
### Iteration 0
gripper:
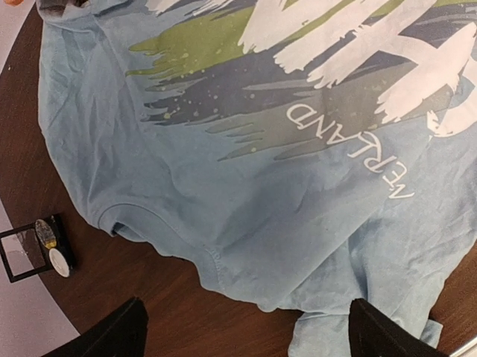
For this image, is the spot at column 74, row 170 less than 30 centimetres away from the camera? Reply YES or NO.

YES

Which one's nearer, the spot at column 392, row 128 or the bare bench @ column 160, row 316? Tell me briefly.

Closer: the spot at column 392, row 128

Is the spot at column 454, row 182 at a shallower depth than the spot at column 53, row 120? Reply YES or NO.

YES


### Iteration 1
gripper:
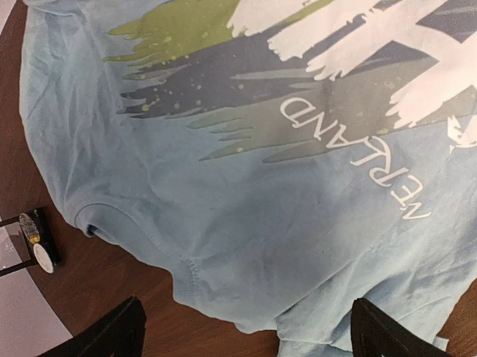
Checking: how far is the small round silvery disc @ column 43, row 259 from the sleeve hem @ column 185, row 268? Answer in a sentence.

My estimate is 22.9 centimetres.

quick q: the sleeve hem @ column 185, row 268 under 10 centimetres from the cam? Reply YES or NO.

NO


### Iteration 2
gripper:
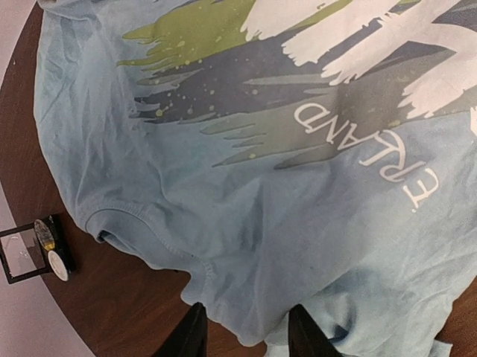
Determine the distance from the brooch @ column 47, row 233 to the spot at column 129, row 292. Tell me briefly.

About 13.2 centimetres.


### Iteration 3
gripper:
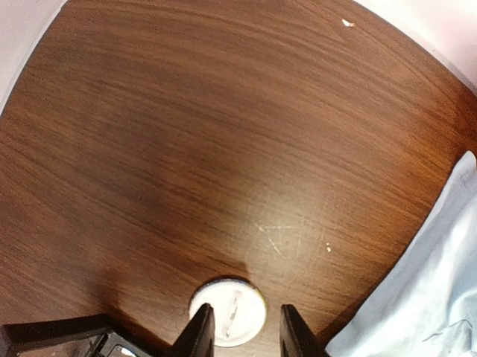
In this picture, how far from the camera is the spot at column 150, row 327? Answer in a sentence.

The camera is 12.1 centimetres from the spot at column 150, row 327.

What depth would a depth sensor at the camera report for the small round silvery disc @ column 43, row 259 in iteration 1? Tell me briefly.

Depth: 22.9 centimetres.

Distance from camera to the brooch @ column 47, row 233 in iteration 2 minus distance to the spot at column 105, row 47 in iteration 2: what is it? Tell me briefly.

Around 6.5 centimetres, I think.

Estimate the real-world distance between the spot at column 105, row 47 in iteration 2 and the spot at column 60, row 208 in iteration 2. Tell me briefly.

Roughly 18.3 centimetres in a straight line.

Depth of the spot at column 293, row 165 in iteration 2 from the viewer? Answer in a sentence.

The depth is 12.7 centimetres.

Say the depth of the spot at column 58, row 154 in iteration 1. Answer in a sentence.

The camera is 17.8 centimetres from the spot at column 58, row 154 in iteration 1.

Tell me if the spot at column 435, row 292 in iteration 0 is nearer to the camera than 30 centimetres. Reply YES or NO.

YES

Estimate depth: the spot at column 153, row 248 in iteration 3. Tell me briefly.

About 12.4 centimetres from the camera.

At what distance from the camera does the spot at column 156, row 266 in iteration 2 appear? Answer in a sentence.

The depth is 14.8 centimetres.

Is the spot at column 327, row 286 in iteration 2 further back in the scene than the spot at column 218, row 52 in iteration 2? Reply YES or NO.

NO

